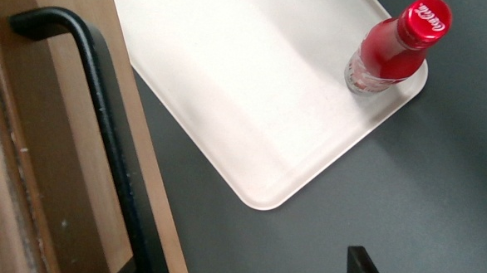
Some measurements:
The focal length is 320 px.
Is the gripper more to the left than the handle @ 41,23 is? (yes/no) No
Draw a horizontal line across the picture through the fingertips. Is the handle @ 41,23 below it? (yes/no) No
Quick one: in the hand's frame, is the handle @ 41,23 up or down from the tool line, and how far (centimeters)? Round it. 10 cm up
